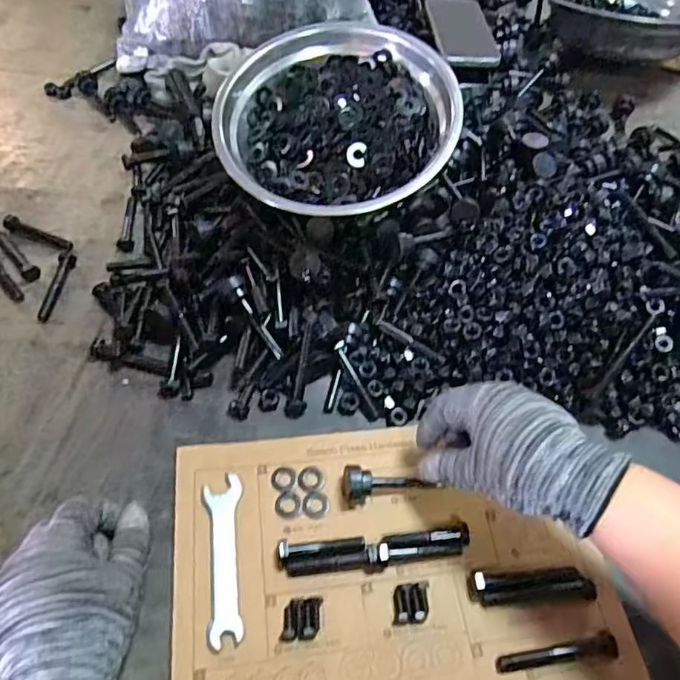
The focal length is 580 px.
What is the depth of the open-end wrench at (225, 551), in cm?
40.0
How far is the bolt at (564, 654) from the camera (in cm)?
37.3
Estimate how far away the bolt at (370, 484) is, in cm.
43.7
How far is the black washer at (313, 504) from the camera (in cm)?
42.7
